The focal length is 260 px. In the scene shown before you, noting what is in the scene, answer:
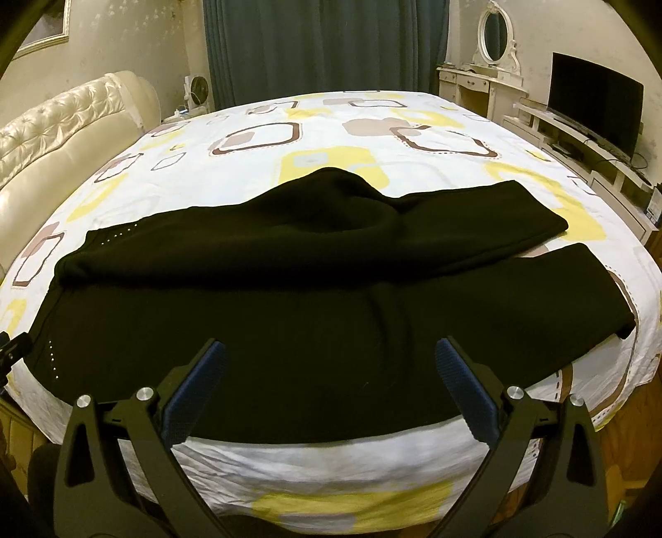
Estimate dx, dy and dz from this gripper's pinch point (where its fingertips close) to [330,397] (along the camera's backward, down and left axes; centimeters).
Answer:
(-2.7, 5.1, 0.3)

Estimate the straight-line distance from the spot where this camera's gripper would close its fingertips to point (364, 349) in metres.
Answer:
0.059

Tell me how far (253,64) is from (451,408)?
123.54 inches

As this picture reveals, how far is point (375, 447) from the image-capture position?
133 millimetres

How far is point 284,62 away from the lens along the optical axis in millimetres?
2074

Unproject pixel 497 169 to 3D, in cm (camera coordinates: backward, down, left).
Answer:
(-41.1, -19.7, -33.1)

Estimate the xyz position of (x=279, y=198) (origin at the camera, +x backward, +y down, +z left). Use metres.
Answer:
(-0.280, -0.078, 0.061)

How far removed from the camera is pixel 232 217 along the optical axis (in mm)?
297

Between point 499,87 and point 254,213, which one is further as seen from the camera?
point 499,87

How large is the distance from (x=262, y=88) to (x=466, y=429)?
10.141 ft

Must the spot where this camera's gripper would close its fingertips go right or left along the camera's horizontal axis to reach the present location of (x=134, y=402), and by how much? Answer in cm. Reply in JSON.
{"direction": "left", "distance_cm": 6.6}

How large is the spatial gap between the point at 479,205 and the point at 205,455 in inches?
15.88

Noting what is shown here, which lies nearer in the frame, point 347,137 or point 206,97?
point 347,137

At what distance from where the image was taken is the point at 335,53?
205.0 centimetres

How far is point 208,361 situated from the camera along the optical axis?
0.092 meters

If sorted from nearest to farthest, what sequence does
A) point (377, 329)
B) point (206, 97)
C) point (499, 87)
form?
1. point (377, 329)
2. point (499, 87)
3. point (206, 97)

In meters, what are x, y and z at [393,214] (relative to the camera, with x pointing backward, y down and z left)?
(-0.240, -0.051, -0.059)

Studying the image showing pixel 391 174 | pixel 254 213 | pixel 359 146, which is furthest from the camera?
pixel 359 146

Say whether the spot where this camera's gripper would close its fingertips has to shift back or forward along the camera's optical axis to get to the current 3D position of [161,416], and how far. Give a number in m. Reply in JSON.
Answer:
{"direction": "back", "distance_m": 0.073}

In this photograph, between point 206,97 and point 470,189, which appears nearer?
point 470,189

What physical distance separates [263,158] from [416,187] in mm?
315

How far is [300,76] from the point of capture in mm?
2201

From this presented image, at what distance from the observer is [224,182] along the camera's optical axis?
41.7 cm

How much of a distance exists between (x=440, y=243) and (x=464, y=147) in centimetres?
42.0

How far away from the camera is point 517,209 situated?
295 mm

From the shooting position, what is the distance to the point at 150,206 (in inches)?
15.53

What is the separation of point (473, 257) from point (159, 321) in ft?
1.036
